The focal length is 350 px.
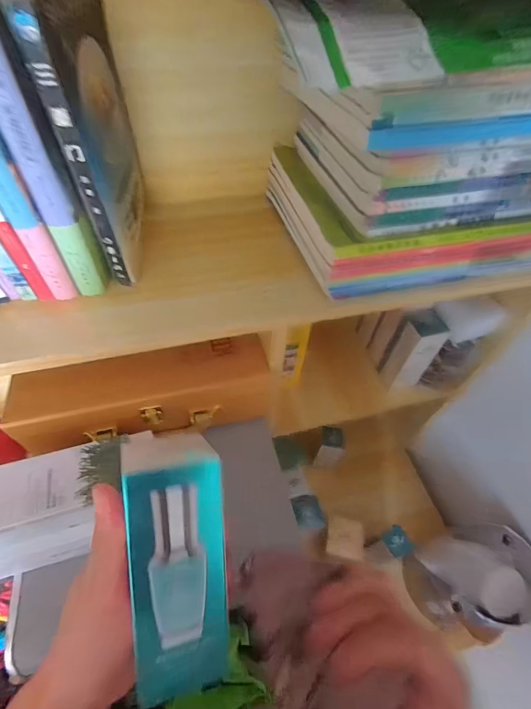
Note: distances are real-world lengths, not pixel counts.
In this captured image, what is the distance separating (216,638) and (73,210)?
0.30m

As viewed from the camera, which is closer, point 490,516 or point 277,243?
point 277,243

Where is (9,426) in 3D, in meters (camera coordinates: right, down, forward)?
(-0.251, 0.071, 0.334)

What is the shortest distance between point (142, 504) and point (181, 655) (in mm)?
84

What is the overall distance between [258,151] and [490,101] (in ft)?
0.82

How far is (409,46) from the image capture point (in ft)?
0.47

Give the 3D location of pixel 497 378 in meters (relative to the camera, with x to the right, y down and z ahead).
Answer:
(0.374, 0.039, 0.561)

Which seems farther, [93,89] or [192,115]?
[192,115]

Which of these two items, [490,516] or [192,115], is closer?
[192,115]

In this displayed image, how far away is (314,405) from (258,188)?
33.9 cm

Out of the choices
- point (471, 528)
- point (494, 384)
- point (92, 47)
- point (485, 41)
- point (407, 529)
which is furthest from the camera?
point (407, 529)

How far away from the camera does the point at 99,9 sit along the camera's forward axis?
279mm

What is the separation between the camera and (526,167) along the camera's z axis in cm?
30.7

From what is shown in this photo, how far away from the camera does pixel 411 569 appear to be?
661 mm

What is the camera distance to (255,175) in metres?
0.43

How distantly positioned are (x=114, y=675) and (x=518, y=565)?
25.62 inches

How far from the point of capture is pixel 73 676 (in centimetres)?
17.3

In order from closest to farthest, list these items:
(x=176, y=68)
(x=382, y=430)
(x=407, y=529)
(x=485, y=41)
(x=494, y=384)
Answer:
(x=485, y=41) → (x=176, y=68) → (x=494, y=384) → (x=407, y=529) → (x=382, y=430)

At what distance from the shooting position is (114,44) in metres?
0.33

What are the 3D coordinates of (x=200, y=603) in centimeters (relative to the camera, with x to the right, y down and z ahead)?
(-3.3, 12.7, 17.3)

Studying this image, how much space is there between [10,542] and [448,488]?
72.7cm

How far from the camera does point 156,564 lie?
16.3 cm

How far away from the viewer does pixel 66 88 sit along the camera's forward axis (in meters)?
0.23
